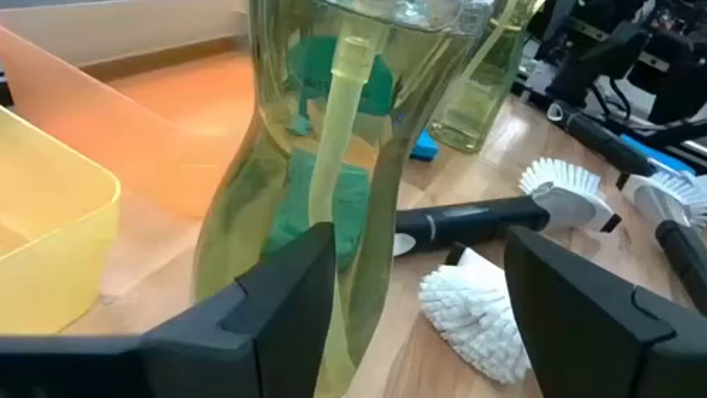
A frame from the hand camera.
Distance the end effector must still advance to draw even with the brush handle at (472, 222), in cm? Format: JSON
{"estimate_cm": 21.1}
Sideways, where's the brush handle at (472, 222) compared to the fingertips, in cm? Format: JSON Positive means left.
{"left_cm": -5.1}
